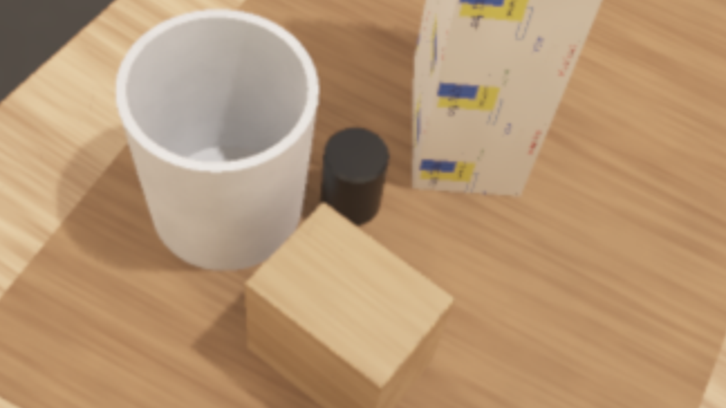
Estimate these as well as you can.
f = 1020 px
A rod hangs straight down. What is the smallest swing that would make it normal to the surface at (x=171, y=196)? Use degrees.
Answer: ~87°
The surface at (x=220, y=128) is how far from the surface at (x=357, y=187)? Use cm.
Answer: ~8 cm
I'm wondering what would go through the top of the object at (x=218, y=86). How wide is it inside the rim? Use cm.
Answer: ~7 cm
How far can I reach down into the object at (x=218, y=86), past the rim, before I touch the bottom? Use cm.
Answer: ~9 cm
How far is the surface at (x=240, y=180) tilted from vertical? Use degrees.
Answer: ~2°
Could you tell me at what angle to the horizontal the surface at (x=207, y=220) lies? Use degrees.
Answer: ~87°
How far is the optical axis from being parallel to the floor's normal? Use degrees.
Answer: ~30°
